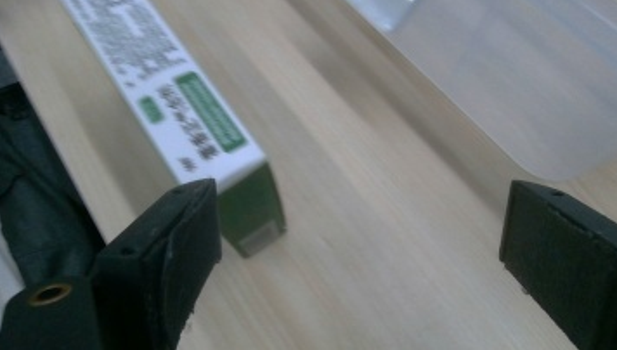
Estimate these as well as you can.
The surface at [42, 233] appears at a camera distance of 12 in.
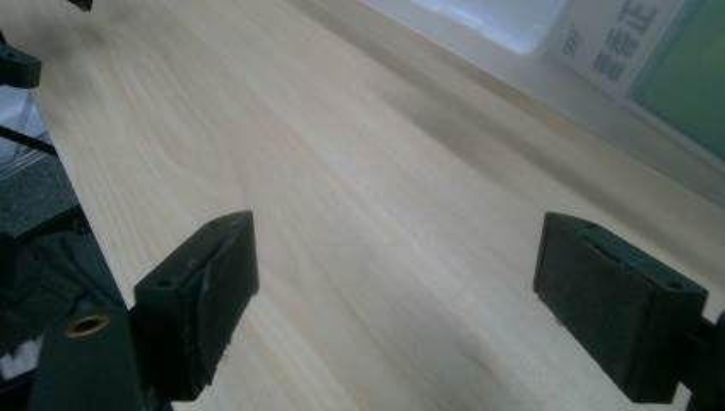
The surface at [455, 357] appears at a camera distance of 5 in.
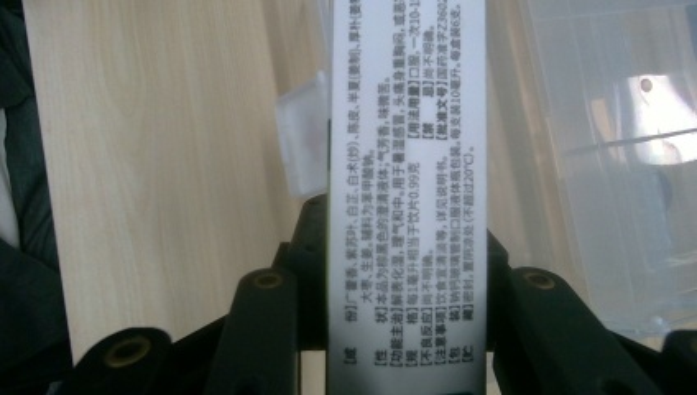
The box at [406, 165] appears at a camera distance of 3 in.
